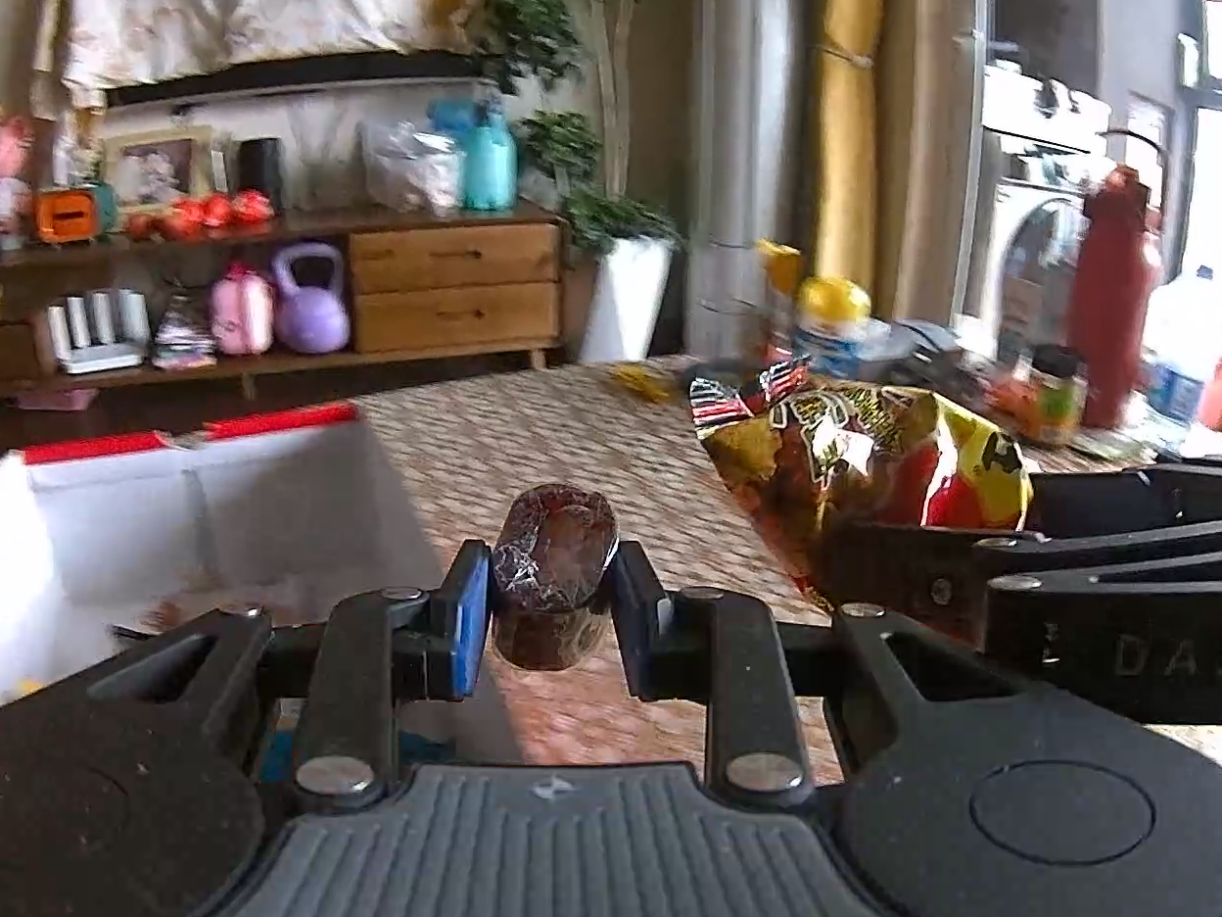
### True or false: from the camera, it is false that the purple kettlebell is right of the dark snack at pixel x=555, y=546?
true

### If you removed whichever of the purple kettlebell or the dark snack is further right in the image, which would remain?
the purple kettlebell

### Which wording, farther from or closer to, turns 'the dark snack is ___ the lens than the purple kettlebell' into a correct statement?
closer to

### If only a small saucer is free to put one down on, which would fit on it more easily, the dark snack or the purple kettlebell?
the dark snack

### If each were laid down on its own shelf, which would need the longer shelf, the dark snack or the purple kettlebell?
the purple kettlebell

